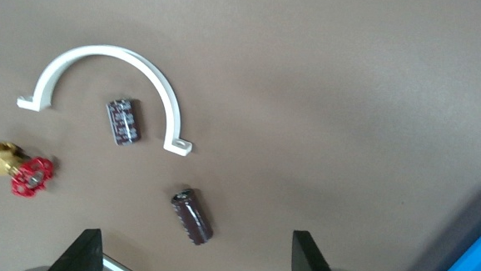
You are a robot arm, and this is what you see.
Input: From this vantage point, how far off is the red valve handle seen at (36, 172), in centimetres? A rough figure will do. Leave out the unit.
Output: 38
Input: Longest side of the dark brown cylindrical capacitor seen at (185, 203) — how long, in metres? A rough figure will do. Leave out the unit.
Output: 0.07
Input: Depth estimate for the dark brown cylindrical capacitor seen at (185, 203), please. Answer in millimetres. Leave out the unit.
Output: 376
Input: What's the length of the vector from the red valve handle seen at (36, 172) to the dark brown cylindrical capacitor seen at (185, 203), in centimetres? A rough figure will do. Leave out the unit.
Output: 18
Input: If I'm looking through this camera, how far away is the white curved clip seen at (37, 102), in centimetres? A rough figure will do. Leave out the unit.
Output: 36
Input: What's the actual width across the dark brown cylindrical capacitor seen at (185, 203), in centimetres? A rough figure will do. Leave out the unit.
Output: 3
